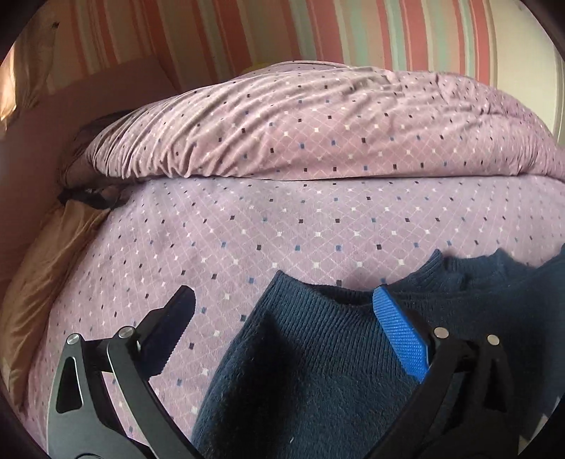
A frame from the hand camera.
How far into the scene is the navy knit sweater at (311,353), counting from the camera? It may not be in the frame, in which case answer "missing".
17.3 cm
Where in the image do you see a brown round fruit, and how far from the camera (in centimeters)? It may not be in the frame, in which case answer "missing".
missing
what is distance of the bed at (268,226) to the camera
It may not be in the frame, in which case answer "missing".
32.2 cm
